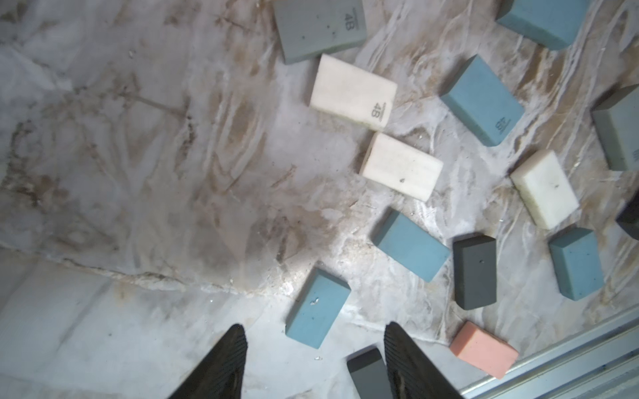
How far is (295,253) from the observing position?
0.14 m

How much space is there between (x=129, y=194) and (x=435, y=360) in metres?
0.23

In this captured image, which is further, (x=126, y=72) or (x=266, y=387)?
(x=266, y=387)

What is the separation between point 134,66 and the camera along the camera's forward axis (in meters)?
0.11

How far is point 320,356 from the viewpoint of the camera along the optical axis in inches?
6.24

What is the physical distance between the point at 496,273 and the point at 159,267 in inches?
8.42

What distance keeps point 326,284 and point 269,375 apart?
0.260 feet

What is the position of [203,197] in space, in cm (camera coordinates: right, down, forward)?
(-6.5, -0.5, 13.0)

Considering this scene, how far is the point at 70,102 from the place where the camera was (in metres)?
0.11

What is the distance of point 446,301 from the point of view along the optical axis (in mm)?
160

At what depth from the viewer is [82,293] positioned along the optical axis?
0.439 ft

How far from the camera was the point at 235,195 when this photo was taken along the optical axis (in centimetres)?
13.1

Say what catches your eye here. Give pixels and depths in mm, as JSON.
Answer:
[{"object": "blue eraser", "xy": [318, 308], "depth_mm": 140}, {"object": "dark eraser", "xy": [366, 375], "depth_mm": 154}, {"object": "metal rail", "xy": [570, 362], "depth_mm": 183}]

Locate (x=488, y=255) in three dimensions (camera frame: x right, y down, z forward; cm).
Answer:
(11.1, 2.9, 14.5)

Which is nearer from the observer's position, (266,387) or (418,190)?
(418,190)

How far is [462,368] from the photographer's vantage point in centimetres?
17.3

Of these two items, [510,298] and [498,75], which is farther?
[510,298]

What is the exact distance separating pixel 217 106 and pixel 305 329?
13.3 centimetres
